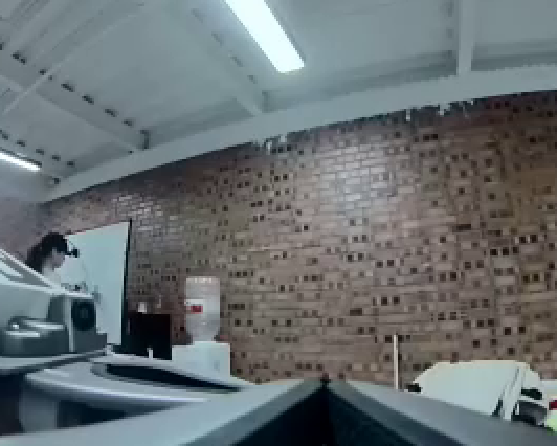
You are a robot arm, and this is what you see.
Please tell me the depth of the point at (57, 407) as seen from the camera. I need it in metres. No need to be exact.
0.1m
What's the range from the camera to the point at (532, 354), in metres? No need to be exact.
1.4m
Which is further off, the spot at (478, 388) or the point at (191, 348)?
The point at (191, 348)
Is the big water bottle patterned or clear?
Clear
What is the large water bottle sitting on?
The large water bottle is on top of a white dispenser.
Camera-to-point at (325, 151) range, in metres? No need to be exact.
2.3m
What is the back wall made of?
Brown bricks
